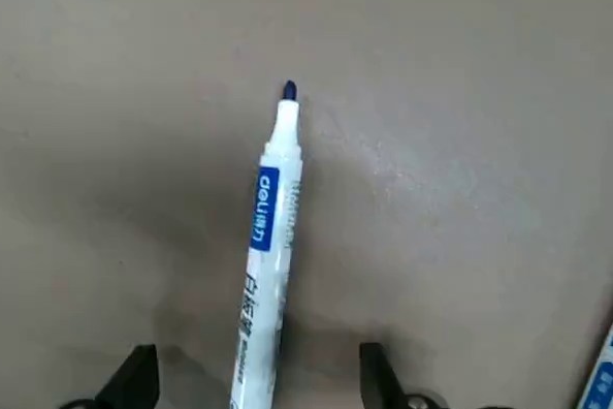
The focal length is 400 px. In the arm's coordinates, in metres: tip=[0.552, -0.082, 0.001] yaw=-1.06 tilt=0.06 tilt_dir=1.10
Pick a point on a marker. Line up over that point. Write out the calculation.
Marker: pixel (267, 271)
Spot straight below the gripper: (262, 351)
Offset right in the picture ≈ 0.004 m
Offset up in the picture ≈ 0.036 m
Picture right, in the arm's axes = (cos(yaw), sin(yaw)) = (cos(-1.06), sin(-1.06)) = (0.489, -0.872)
Picture up, in the arm's axes = (-sin(yaw), cos(yaw)) = (0.872, 0.489)
Move = offset right × picture right + offset up × picture up = 0.004 × (0.489, -0.872) + 0.036 × (0.872, 0.489) = (0.033, 0.014) m
New position = tip + move = (0.552, -0.082) + (0.033, 0.014) = (0.585, -0.068) m
Length of the move = √(0.033² + 0.014²) = 0.036 m
Lined up already (within 0.02 m)? 0.036 ≥ 0.02, so no
